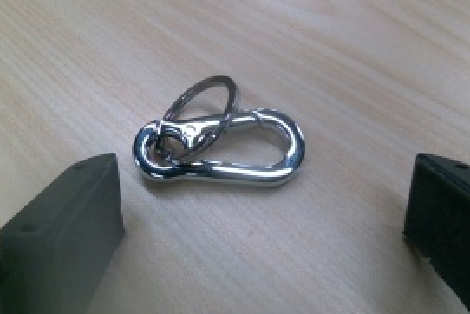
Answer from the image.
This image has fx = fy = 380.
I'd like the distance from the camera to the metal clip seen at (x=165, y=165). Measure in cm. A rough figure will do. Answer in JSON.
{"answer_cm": 11}
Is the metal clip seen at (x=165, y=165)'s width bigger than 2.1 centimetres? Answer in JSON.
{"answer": true}
